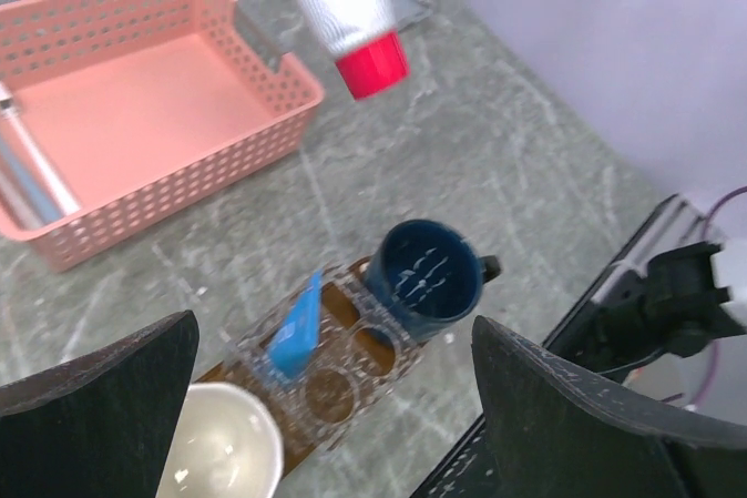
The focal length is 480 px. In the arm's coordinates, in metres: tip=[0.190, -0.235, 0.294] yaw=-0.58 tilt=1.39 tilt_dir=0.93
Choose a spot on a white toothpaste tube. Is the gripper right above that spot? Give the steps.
White toothpaste tube: at (351, 24)
Spot straight below the gripper: (267, 414)
Error right in the image: about -0.002 m
Error up in the image: about 0.115 m
Image right, in the arm's axes = (cos(yaw), sin(yaw)) = (cos(-0.58), sin(-0.58)) = (0.836, -0.548)
Image up, in the arm's axes = (-sin(yaw), cos(yaw)) = (0.548, 0.836)
Move = error right * image right + error up * image up = -0.002 * (0.836, -0.548) + 0.115 * (0.548, 0.836) = (0.061, 0.097) m
Target = tip + move = (0.190, -0.235) + (0.061, 0.097) = (0.251, -0.138) m
Length of the move = sqrt(0.061^2 + 0.097^2) = 0.115 m
Lined up (within 0.02 m)? 0.115 >= 0.02, so no
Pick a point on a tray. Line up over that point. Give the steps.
Tray: at (358, 365)
Spot straight below the gripper: (267, 414)
Error right in the image: about 0.063 m
Error up in the image: about 0.044 m
Image right, in the arm's axes = (cos(yaw), sin(yaw)) = (cos(-0.58), sin(-0.58)) = (0.836, -0.548)
Image up, in the arm's axes = (-sin(yaw), cos(yaw)) = (0.548, 0.836)
Move = error right * image right + error up * image up = 0.063 * (0.836, -0.548) + 0.044 * (0.548, 0.836) = (0.077, 0.002) m
Target = tip + move = (0.190, -0.235) + (0.077, 0.002) = (0.267, -0.233) m
Length of the move = sqrt(0.077^2 + 0.002^2) = 0.077 m
Lined up before moving (within 0.02 m)? 0.077 >= 0.02, so no
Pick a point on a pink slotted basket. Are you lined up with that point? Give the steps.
Pink slotted basket: at (165, 99)
Spot straight below the gripper: (267, 414)
Error right in the image: about -0.122 m
Error up in the image: about 0.340 m
Image right, in the arm's axes = (cos(yaw), sin(yaw)) = (cos(-0.58), sin(-0.58)) = (0.836, -0.548)
Image up, in the arm's axes = (-sin(yaw), cos(yaw)) = (0.548, 0.836)
Move = error right * image right + error up * image up = -0.122 * (0.836, -0.548) + 0.340 * (0.548, 0.836) = (0.084, 0.351) m
Target = tip + move = (0.190, -0.235) + (0.084, 0.351) = (0.274, 0.116) m
Length of the move = sqrt(0.084^2 + 0.351^2) = 0.361 m
Lined up (within 0.02 m)? 0.361 >= 0.02, so no
